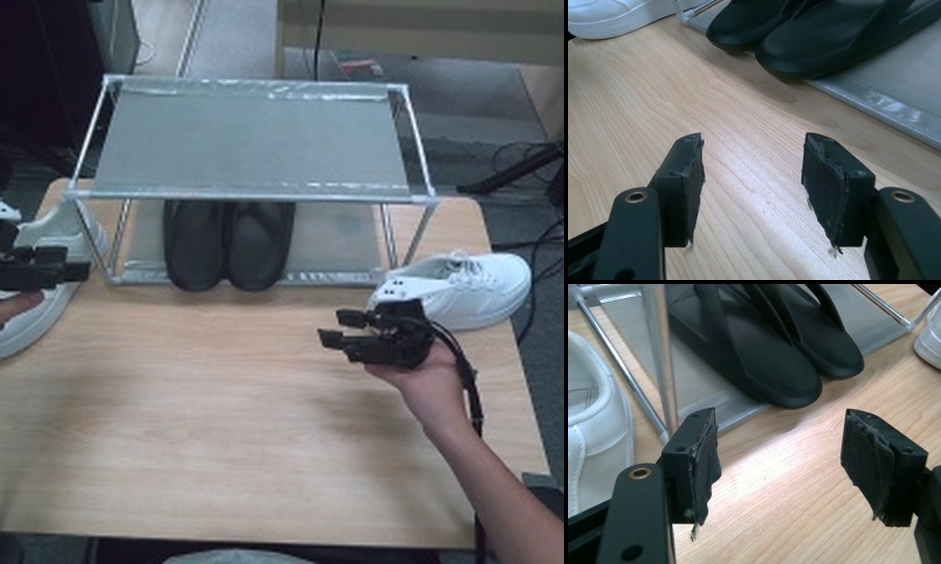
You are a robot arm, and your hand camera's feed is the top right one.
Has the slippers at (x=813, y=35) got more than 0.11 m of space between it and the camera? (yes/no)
yes
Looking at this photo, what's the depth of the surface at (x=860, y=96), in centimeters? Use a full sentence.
The surface at (x=860, y=96) has a depth from the camera of 23.9 cm.
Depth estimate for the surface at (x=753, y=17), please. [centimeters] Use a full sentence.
From the lens, the surface at (x=753, y=17) is about 29.6 cm away.
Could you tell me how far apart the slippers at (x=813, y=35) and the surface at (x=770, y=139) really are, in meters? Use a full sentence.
The distance from the slippers at (x=813, y=35) to the surface at (x=770, y=139) is 0.113 m.
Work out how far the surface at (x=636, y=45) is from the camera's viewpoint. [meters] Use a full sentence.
The estimated depth of the surface at (x=636, y=45) from the camera is 0.383 m.
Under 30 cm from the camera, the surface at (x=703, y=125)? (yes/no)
yes
